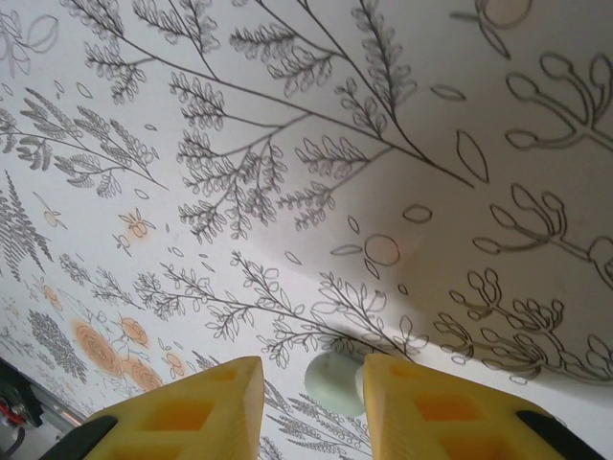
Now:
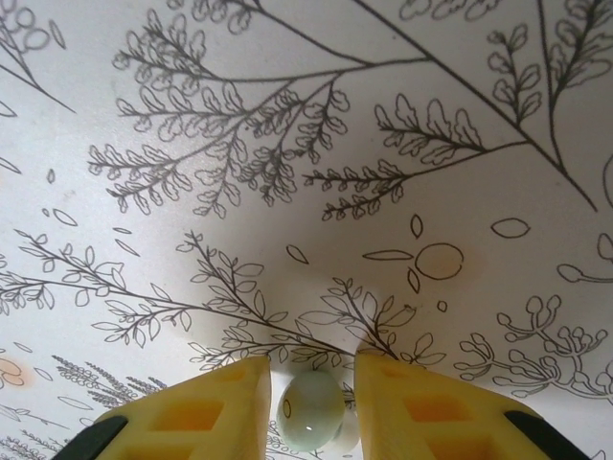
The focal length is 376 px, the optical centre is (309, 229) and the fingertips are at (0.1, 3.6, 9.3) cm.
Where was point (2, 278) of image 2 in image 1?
[160, 295]
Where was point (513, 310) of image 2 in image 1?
[461, 287]
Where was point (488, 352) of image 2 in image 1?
[462, 332]
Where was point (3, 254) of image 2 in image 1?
[158, 279]
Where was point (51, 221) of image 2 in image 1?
[172, 255]
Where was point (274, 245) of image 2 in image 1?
[278, 253]
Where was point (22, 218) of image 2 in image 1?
[161, 255]
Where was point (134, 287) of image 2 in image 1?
[218, 295]
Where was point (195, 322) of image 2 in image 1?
[255, 318]
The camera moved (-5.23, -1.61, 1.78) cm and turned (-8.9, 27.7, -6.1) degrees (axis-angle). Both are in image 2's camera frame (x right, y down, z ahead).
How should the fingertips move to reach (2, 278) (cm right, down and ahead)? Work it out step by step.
In image 1: (160, 295)
Lens distortion: small
With the camera's turn undone = (160, 295) rotated by (8.9, -27.7, 6.1) degrees = (-129, 215)
Shift in x = -129 − 2 = -131 px
Pixels from centre = -129 − 309 = -438 px
Depth = (focal length × move right − pixels from centre × move ahead) ÷ shift = (376 × (-5.23) − (-438) × 1.78) ÷ (-131) = (-1966.48 − (-779.64)) ÷ (-131) = -1186.84 ÷ (-131) = 9.1 cm
Right of the camera = (x − centre x) × depth ÷ focal length = (2 − 309) × 9.1 ÷ 376 = -7.4 cm
Down from the camera = (y − centre y) × depth ÷ focal length = (278 − 229) × 9.1 ÷ 376 = 1.2 cm
From the fingertips = (right, down, depth) − fingertips = (-7.4, 1.2, 9.1) − (0.1, 3.6, 9.3) = (-7.5, -2.4, -0.2) cm
Would the fingertips close on that exact spot? no
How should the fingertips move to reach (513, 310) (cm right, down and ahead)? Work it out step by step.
In image 1: (461, 287)
Lens distortion: small
With the camera's turn undone = (461, 287) rotated by (8.9, -27.7, 6.1) degrees = (268, 230)
Shift in x = 268 − 513 = -245 px
Pixels from centre = 268 − 309 = -41 px
Depth = (focal length × move right − pixels from centre × move ahead) ÷ shift = (376 × (-5.23) − (-41) × 1.78) ÷ (-245) = (-1966.48 − (-72.98)) ÷ (-245) = -1893.5 ÷ (-245) = 7.7 cm
Right of the camera = (x − centre x) × depth ÷ focal length = (513 − 309) × 7.7 ÷ 376 = 4.2 cm
Down from the camera = (y − centre y) × depth ÷ focal length = (310 − 229) × 7.7 ÷ 376 = 1.7 cm
From the fingertips = (right, down, depth) − fingertips = (4.2, 1.7, 7.7) − (0.1, 3.6, 9.3) = (4.1, -1.9, -1.6) cm
Would the fingertips close on that exact spot? no
